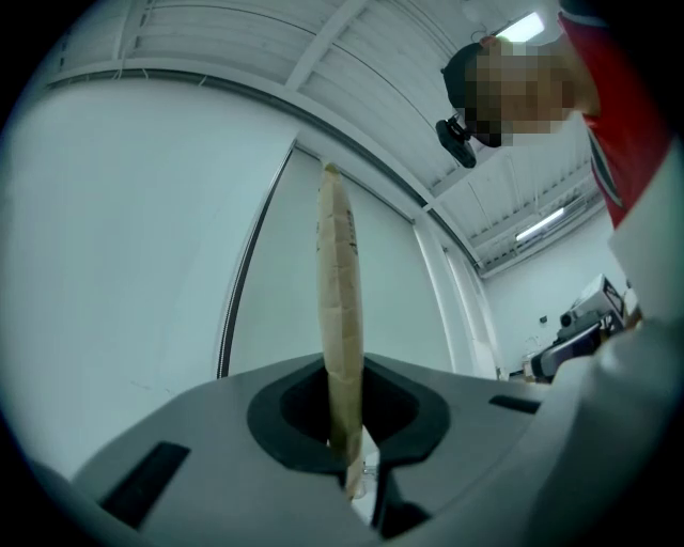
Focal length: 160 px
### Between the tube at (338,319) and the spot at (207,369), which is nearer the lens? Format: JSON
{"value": "tube at (338,319)"}

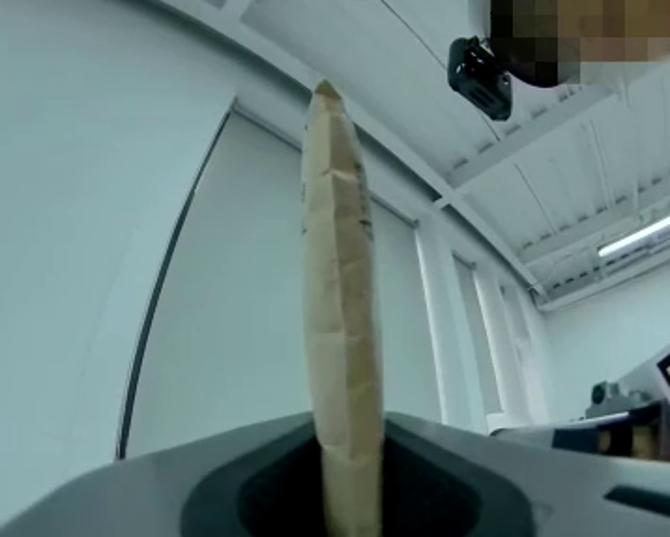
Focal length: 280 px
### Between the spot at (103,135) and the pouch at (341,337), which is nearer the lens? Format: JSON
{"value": "pouch at (341,337)"}

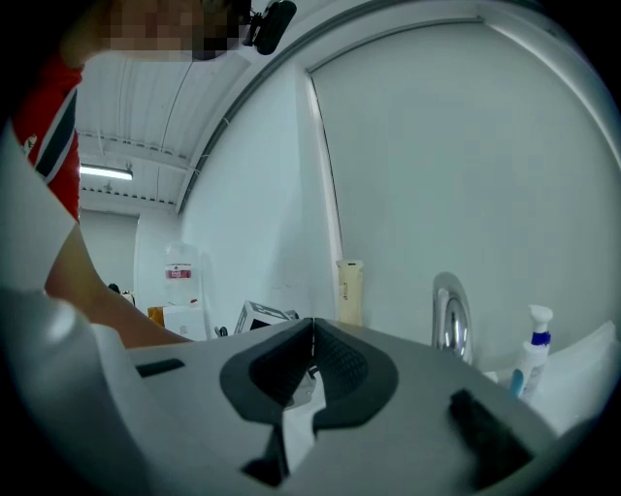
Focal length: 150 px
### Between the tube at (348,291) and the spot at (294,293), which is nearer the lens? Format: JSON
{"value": "tube at (348,291)"}

